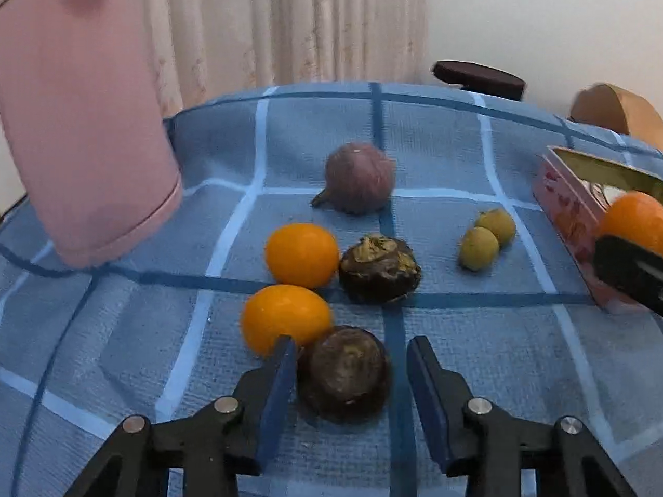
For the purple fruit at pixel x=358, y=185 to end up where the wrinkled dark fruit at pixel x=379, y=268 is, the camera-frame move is 0.9 cm right, 5.2 cm down and 4.2 cm back.
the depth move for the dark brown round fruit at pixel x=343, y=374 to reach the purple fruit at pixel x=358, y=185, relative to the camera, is farther
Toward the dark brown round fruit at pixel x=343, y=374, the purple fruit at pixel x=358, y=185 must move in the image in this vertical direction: down.
